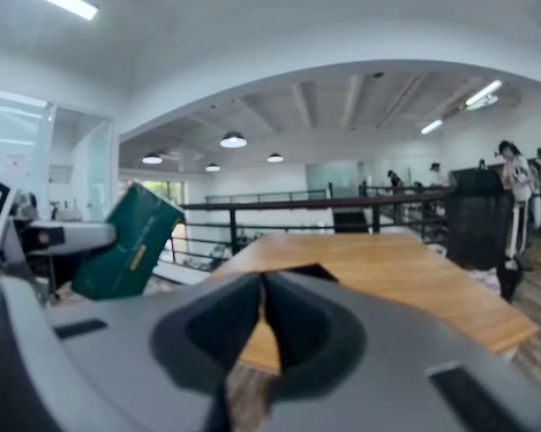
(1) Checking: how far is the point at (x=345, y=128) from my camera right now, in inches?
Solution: ~226 inches.
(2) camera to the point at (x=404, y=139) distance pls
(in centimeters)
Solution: ~515 centimeters.
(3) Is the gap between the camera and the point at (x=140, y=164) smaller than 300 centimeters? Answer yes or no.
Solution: No.
